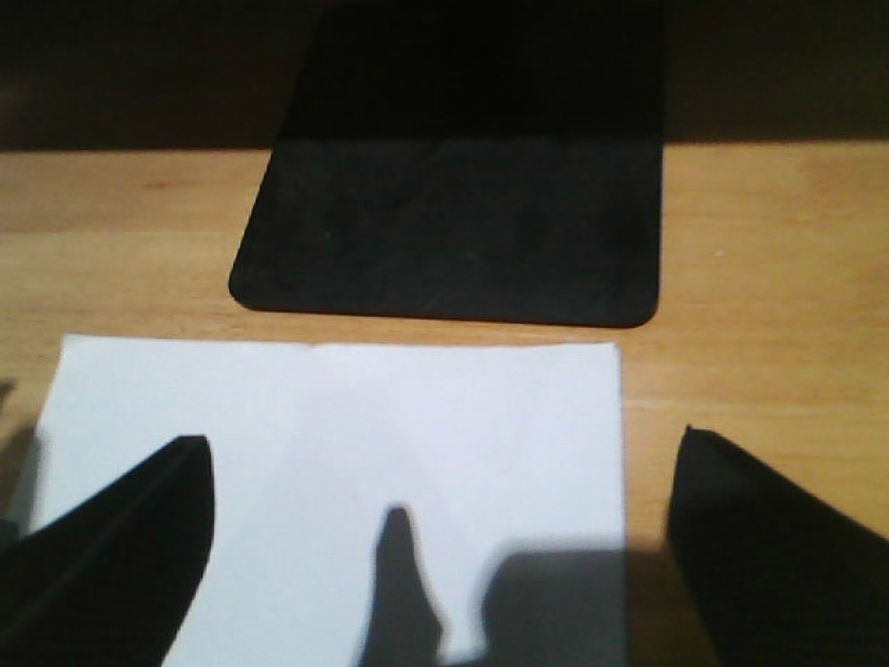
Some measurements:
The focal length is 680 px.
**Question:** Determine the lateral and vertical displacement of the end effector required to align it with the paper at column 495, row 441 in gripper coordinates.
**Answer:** 19 mm right, then 55 mm down

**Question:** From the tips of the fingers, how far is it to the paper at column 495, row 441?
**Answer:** 116 mm

